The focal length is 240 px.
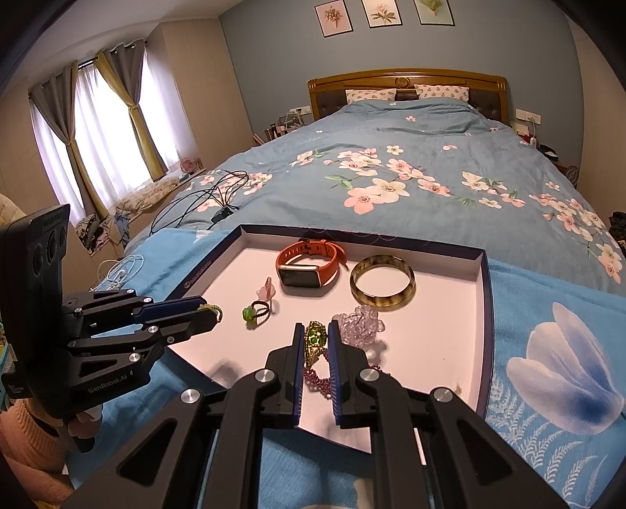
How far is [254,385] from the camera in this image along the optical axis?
7.3 centimetres

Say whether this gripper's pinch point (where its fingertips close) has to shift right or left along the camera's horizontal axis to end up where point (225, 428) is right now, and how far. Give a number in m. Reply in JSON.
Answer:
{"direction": "left", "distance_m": 0.026}

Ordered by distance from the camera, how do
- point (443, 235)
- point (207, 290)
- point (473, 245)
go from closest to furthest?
point (207, 290) < point (473, 245) < point (443, 235)

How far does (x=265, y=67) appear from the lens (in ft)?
6.107

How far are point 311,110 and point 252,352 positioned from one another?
2497 mm

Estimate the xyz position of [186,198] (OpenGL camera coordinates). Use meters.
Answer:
(-0.549, 0.312, -0.890)

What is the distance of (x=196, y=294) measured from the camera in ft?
0.866

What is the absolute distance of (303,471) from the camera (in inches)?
4.57

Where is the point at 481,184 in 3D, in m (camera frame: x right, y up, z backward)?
(0.485, 0.251, -0.539)

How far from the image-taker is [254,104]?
226.0 cm

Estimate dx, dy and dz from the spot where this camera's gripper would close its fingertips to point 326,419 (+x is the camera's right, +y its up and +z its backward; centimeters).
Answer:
(0.7, -6.5, -1.3)

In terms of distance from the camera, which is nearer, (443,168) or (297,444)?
(297,444)

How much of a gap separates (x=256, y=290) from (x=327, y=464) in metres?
0.187

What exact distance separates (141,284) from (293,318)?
0.910 feet

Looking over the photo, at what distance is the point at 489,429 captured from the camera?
44mm

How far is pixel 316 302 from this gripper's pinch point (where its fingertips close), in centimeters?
9.6

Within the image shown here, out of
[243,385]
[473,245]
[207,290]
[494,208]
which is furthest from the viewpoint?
[494,208]

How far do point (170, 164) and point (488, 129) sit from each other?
293.9cm

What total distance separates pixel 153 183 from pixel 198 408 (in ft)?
8.332

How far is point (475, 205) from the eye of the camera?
42.8cm

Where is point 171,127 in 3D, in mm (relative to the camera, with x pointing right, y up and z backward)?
(-1558, 1573, -1929)

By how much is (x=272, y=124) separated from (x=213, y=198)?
2.040 meters

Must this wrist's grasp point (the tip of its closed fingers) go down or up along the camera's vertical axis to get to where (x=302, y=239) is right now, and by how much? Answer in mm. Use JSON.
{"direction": "up", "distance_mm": 73}

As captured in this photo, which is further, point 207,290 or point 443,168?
point 443,168

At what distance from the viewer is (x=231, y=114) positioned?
2.210m

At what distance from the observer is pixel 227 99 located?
209.3 cm

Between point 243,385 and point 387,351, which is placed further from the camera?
point 387,351
